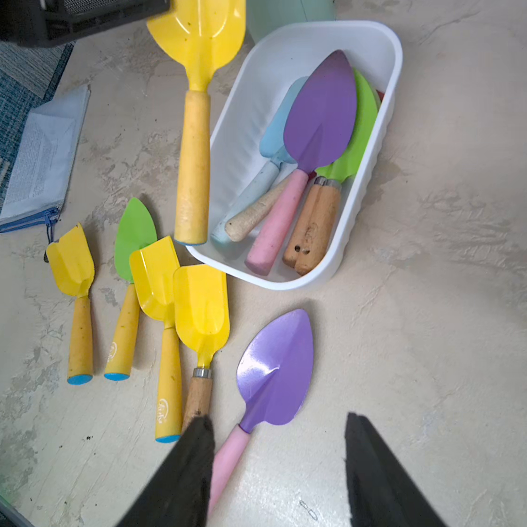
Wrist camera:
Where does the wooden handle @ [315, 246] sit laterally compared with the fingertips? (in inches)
1.3 right

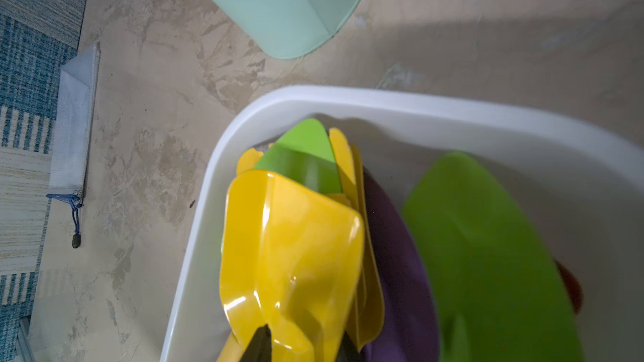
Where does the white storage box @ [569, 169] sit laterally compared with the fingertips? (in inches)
2.9 right

